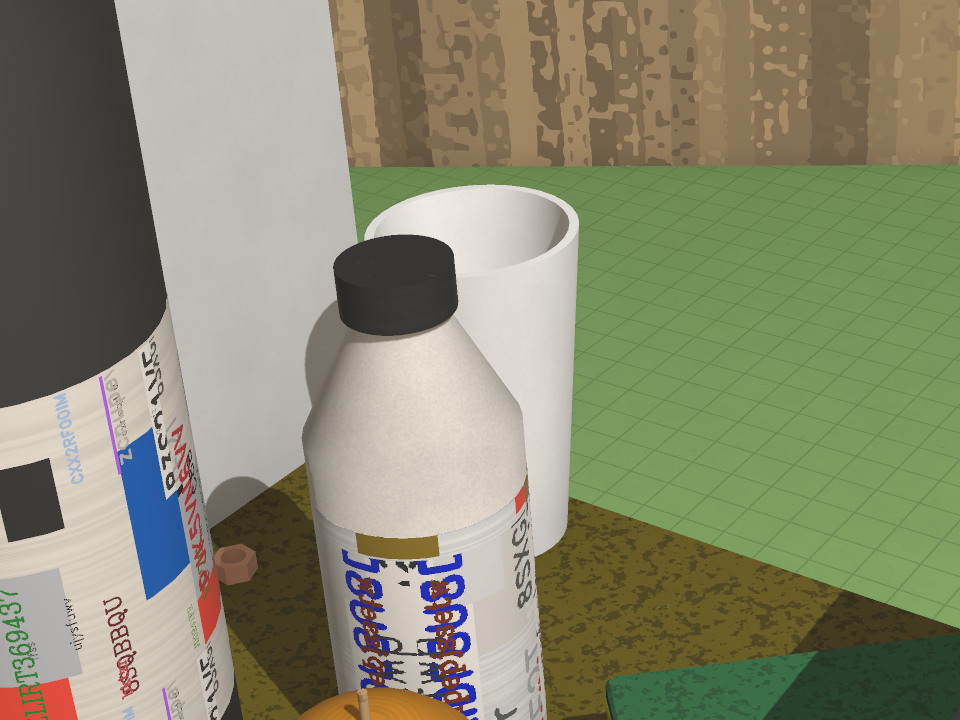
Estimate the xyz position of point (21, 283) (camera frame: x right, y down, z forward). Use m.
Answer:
(-0.100, -0.017, 0.415)

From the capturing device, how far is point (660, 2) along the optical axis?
9.528 feet

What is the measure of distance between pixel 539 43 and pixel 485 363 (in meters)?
2.533

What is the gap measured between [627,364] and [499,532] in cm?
200.7

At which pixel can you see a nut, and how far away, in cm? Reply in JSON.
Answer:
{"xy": [235, 564], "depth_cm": 62.6}

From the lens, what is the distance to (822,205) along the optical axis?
2.860 metres

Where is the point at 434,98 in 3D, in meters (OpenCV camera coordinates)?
(-0.073, -0.417, 3.047)

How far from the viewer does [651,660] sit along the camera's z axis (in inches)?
22.68

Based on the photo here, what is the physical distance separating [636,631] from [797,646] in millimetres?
49

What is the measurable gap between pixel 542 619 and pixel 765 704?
0.114 metres

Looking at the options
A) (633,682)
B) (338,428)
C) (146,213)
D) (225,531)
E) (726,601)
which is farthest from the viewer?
(225,531)

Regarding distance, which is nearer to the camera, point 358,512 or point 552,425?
point 358,512

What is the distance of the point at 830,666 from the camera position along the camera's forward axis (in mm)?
511

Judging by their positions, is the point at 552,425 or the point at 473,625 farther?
the point at 552,425

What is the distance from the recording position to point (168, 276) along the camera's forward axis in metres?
0.613

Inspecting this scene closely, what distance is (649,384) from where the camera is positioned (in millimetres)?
2435

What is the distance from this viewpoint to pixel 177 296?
24.34 inches

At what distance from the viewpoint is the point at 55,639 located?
45.7 centimetres
